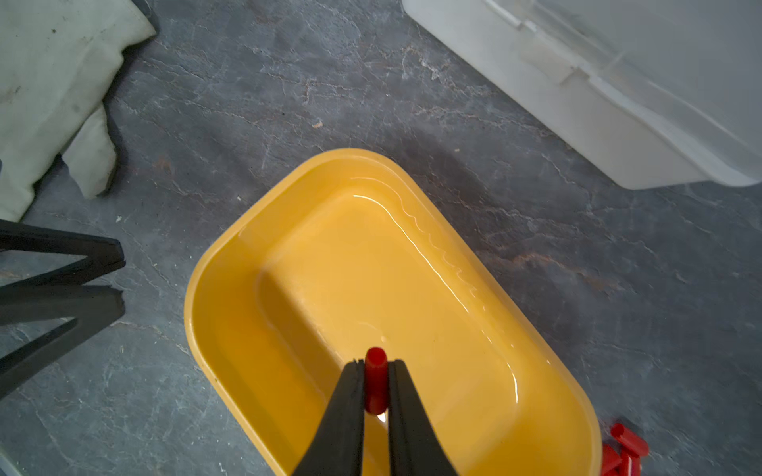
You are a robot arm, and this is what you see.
<question>Tell me the sideways distance I'd have to cover to line up with the storage box at pixel 193,313. [m] Tell me briefly.</question>
<answer>My estimate is 0.11 m left.</answer>
<question>What distance along the pointing axis separates the jaws from the storage box at pixel 193,313, in m? Tell me briefly.</question>
<answer>About 0.06 m, forward only.</answer>
